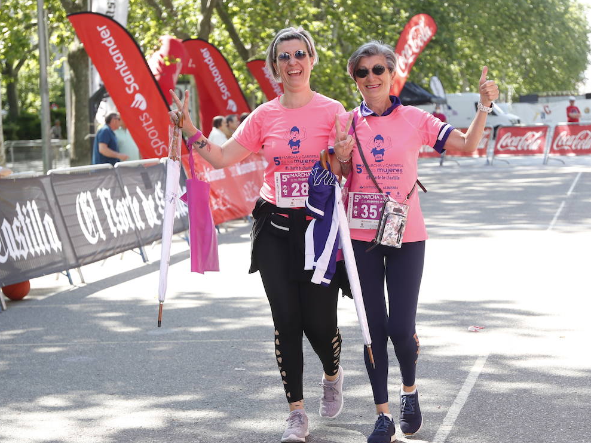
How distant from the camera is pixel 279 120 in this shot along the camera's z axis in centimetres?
500

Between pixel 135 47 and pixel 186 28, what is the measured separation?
15879 mm

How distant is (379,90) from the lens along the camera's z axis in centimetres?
498

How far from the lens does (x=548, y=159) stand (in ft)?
105

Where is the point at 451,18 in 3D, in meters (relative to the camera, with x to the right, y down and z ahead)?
(6.08, -7.94, 41.48)

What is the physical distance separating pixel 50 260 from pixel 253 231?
20.0 feet

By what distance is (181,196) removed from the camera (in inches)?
223

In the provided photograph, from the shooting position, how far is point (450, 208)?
713 inches

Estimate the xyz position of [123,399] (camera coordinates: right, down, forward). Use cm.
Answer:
(-101, 105, 621)

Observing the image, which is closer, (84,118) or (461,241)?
(461,241)

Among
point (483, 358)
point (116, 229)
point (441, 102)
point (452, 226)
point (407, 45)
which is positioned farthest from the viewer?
point (441, 102)

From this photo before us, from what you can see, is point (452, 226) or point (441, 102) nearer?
point (452, 226)

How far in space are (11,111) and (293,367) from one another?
48558mm

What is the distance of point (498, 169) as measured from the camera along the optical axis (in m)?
29.3

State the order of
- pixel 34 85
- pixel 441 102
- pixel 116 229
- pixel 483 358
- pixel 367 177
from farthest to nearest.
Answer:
pixel 34 85, pixel 441 102, pixel 116 229, pixel 483 358, pixel 367 177

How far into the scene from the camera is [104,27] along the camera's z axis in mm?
16050

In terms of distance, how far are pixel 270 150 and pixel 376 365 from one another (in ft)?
3.76

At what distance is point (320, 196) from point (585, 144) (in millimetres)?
29188

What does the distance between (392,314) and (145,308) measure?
15.9 feet

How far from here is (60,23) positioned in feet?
88.3

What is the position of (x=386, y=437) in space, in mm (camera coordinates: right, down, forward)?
(430, 1017, 4985)

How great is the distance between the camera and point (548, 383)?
6.18 m

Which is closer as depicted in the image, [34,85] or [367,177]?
[367,177]
